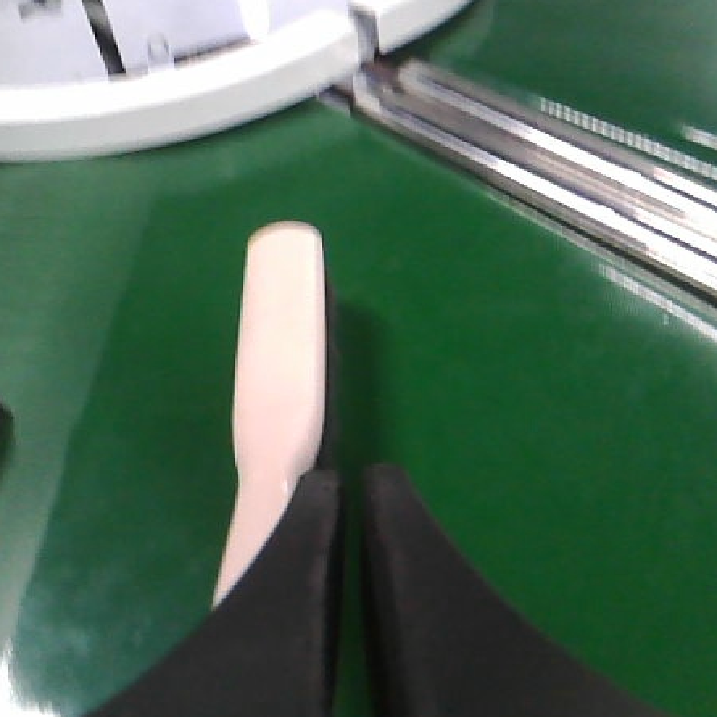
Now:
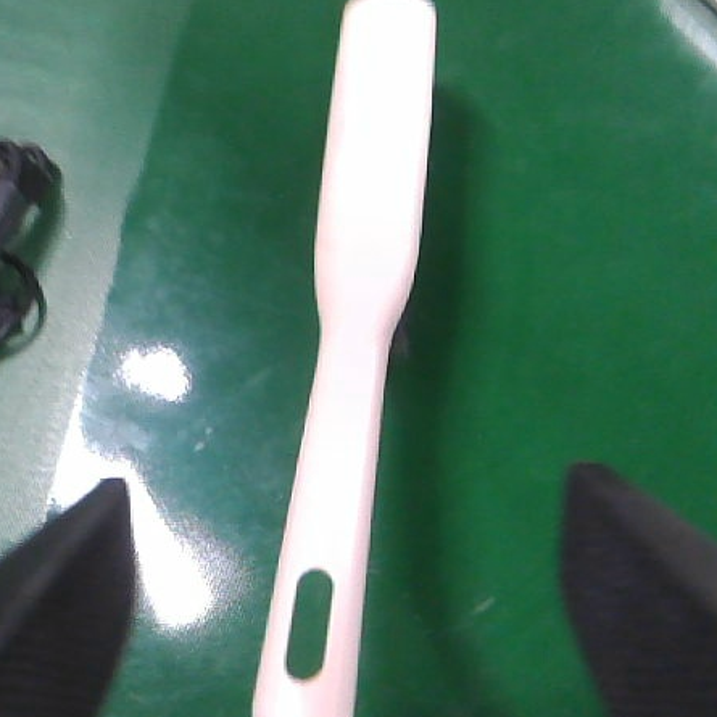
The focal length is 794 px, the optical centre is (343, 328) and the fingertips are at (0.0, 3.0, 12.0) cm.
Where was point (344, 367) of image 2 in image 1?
[257, 501]
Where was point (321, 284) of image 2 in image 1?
[238, 445]
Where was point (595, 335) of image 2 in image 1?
[507, 477]
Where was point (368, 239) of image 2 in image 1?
[275, 402]
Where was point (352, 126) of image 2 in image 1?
[257, 321]
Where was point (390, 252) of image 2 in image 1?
[296, 411]
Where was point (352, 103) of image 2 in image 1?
[257, 306]
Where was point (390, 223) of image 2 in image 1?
[294, 387]
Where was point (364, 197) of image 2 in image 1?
[271, 371]
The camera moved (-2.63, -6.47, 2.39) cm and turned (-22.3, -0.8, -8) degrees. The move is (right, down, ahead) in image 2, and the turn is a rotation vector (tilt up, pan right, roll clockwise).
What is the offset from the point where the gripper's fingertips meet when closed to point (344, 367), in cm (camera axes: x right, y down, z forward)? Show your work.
Same point in image 1: (257, 501)
Lens distortion: small
Without the rotation = (257, 501) rotated by (22.3, 0.8, 8) degrees = (267, 176)
Disparity in y = 176 - 367 = -191 px
Pixels from centre = 176 - 328 = -152 px
Depth = (focal length * move down - pixels from centre * move ahead) / disparity = (794 * (-6.47) - (-152) * 2.39) / (-191) = (-5137.18 - (-363.28)) / (-191) = -4773.9 / (-191) = 25.0 cm
Right of the camera = (x - centre x) * depth / focal length = (344 - 343) * 25.0 / 794 = 0.0 cm
Down from the camera = (y - centre y) * depth / focal length = (367 - 328) * 25.0 / 794 = 1.2 cm
Offset = (right, down, depth) - fingertips = (0.0, 1.2, 25.0) - (0.0, 3.0, 12.0) = (0.0, -1.8, 13.0) cm
Between the fingers? no
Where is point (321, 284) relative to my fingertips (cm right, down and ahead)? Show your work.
Same point in image 1: (238, 445)
Lens distortion: small
Without the rotation = (238, 445) rotated by (22.3, 0.8, 8) degrees = (254, 117)
Disparity in y = 117 - 284 = -167 px
Pixels from centre = 117 - 328 = -211 px
Depth = (focal length * move down - pixels from centre * move ahead) / disparity = (794 * (-6.47) - (-211) * 2.39) / (-167) = (-5137.18 - (-504.29)) / (-167) = -4632.89 / (-167) = 27.7 cm
Right of the camera = (x - centre x) * depth / focal length = (321 - 343) * 27.7 / 794 = -0.8 cm
Down from the camera = (y - centre y) * depth / focal length = (284 - 328) * 27.7 / 794 = -1.5 cm
Offset = (right, down, depth) - fingertips = (-0.8, -1.5, 27.7) - (0.0, 3.0, 12.0) = (-0.8, -4.5, 15.7) cm
Between the fingers? no
